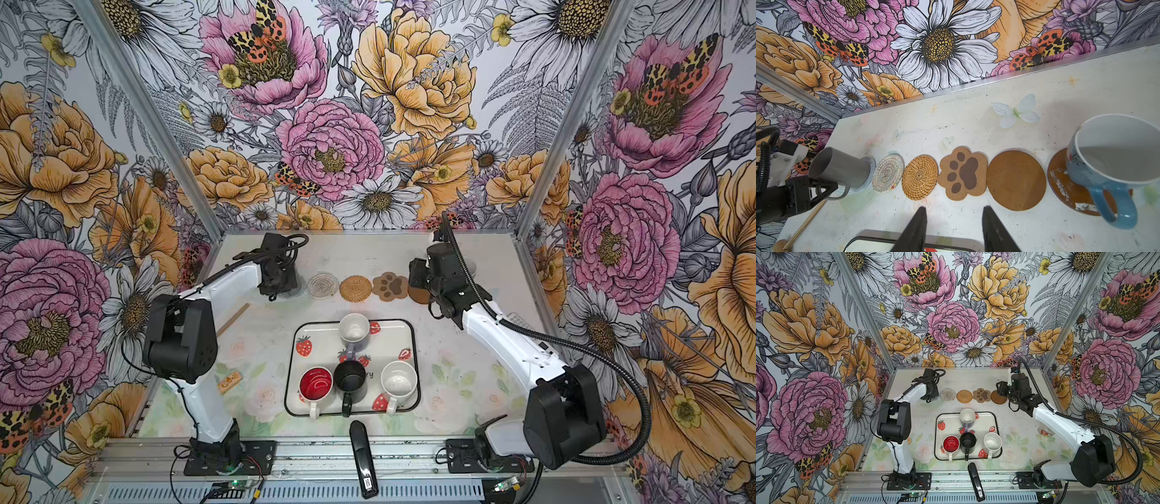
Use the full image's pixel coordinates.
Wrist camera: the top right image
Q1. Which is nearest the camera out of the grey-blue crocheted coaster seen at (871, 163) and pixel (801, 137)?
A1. The grey-blue crocheted coaster seen at (871, 163).

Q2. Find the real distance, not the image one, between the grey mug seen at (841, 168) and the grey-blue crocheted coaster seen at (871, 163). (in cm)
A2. 9.5 cm.

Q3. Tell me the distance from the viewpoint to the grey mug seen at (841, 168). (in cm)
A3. 36.5 cm.

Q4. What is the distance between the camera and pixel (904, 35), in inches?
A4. 14.8 in.

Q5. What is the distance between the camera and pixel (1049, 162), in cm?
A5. 28.0 cm.

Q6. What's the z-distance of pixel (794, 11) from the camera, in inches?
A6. 13.9 in.

